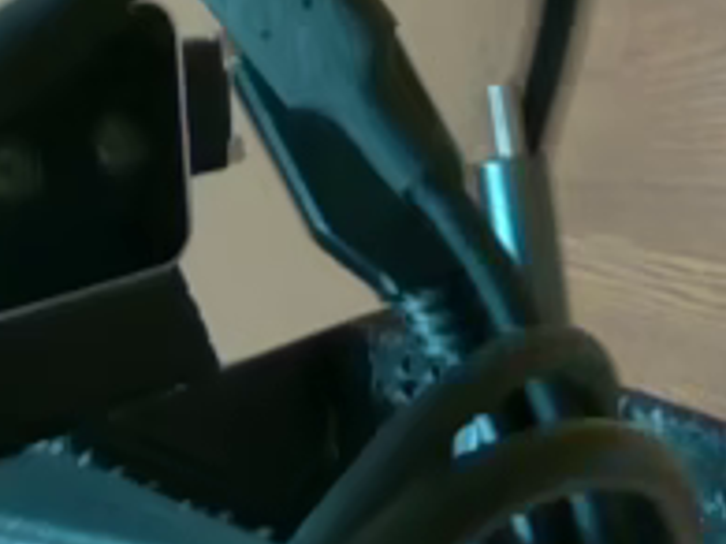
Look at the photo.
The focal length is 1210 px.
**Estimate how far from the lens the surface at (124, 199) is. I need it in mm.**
approximately 178 mm

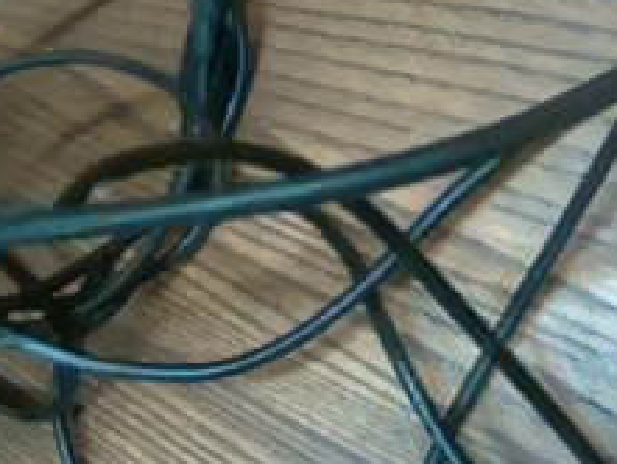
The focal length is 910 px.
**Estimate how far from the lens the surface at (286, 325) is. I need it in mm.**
approximately 257 mm

